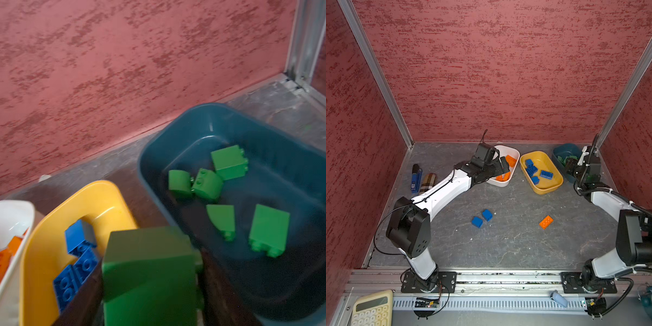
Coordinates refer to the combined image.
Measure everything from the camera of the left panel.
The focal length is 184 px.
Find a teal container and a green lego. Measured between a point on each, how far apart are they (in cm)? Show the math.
Teal container: at (318, 271), depth ≈ 18.4 cm
Green lego: at (149, 271), depth ≈ 7.2 cm
Gap in the image plane ≈ 18.0 cm
Depth gap = 18.4 − 7.2 = 11.2 cm
Total distance = √(gap in the image plane² + depth gap²) = √(18.0² + 11.2²) = 21.2 cm
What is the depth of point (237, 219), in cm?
24.0
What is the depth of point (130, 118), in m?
0.402
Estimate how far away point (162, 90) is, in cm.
36.6
